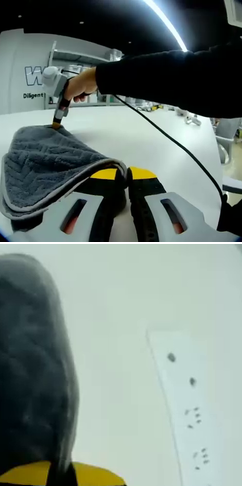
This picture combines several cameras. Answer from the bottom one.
greater camera distance (the spot at pixel (105, 378), the spot at pixel (229, 299)): the spot at pixel (229, 299)
measured distance the white power strip near (191, 425) to the spot at pixel (102, 365): 4.2 in
depth offset the white power strip near (191, 425) relative to the spot at pixel (102, 365): 1.3 in
more distant of the spot at pixel (130, 302) / the spot at pixel (68, 343): the spot at pixel (130, 302)
depth to the spot at pixel (78, 360): 6.1 in
distance from camera to the spot at pixel (59, 244): 7.3 in
